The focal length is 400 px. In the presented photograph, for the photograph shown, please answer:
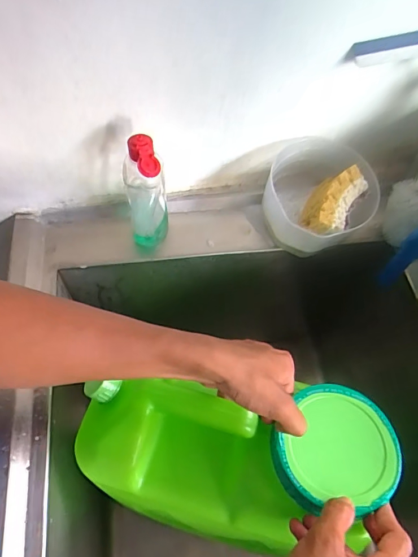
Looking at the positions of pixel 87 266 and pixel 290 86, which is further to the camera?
pixel 87 266

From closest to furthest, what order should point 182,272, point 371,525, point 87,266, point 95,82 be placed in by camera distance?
point 371,525 < point 95,82 < point 87,266 < point 182,272

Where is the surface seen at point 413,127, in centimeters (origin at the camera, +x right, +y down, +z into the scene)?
(29.1, -21.5, 57.0)

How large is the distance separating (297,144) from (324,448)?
1.238ft

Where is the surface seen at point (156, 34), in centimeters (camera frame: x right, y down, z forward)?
(-4.5, -21.0, 34.4)

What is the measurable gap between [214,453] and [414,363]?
0.597 m

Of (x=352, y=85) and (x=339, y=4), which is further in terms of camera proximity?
(x=352, y=85)

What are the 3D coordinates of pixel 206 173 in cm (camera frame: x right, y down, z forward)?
(-0.4, -15.3, 58.0)

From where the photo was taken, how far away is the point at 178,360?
33.2cm

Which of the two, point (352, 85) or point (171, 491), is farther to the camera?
point (352, 85)

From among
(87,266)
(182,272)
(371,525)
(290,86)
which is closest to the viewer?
(371,525)

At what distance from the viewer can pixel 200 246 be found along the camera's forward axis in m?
0.545

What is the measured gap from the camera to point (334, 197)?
501 mm

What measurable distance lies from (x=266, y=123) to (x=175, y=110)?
127 millimetres

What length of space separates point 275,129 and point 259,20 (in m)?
0.195

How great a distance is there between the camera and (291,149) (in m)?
0.544

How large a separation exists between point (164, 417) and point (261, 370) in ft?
0.452

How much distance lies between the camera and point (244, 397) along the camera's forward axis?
0.344 meters

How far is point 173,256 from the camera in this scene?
0.530 m

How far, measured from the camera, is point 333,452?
379 millimetres

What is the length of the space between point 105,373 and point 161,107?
30.8 centimetres

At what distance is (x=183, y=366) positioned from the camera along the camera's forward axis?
0.336 metres

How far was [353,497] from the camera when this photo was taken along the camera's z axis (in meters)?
0.356
